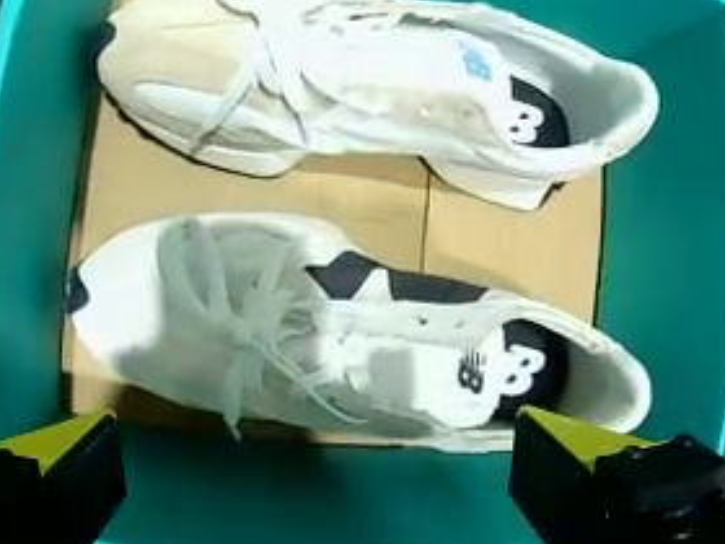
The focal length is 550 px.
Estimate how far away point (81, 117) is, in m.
0.28
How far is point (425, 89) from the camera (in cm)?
23.4
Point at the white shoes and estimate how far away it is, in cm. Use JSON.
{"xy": [358, 330], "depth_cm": 22.6}
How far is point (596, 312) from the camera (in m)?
0.36
